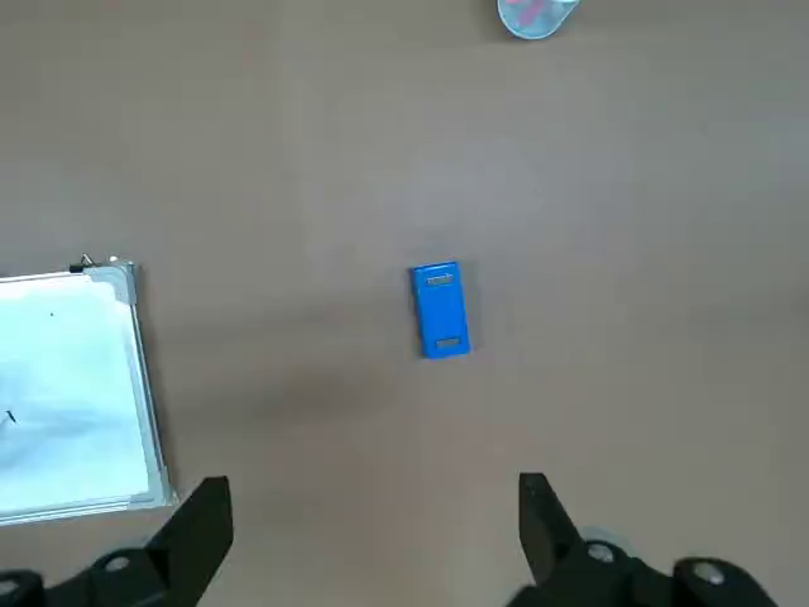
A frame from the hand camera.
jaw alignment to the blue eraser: Right by 4.2 cm; up by 3.5 cm
